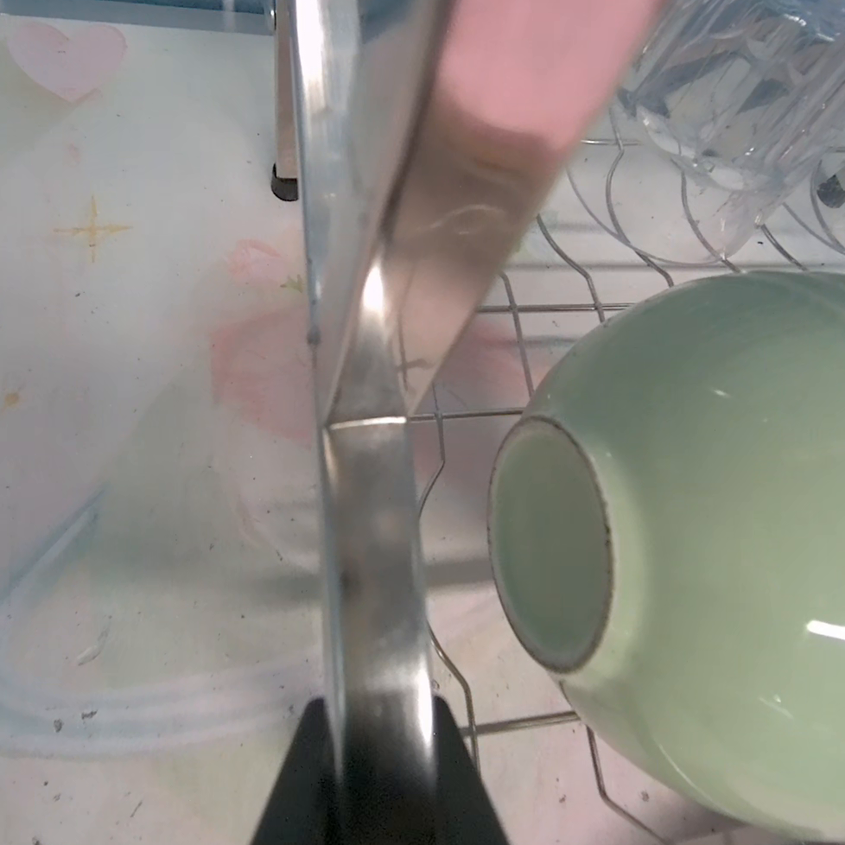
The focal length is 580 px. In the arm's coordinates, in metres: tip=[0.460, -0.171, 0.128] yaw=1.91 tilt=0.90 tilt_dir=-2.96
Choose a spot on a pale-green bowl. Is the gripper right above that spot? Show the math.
Pale-green bowl: pixel (823, 581)
Going straight down, the gripper lands at: (368, 722)
Gap right in the picture ≈ 0.065 m
Gap up in the picture ≈ 0.018 m
Picture right, in the arm's axes = (cos(yaw), sin(yaw)) = (cos(1.91), sin(1.91)) = (-0.333, 0.943)
Picture up, in the arm's axes = (-sin(yaw), cos(yaw)) = (-0.943, -0.333)
Move = gap right · picture right + gap up · picture up = 0.065 · (-0.333, 0.943) + 0.018 · (-0.943, -0.333) = (-0.039, 0.055) m
New position = tip + move = (0.460, -0.171) + (-0.039, 0.055) = (0.421, -0.116) m
Length of the move = √((-0.039)² + 0.055²) = 0.067 m
Lined up (within 0.02 m)? 0.067 ≥ 0.02, so no
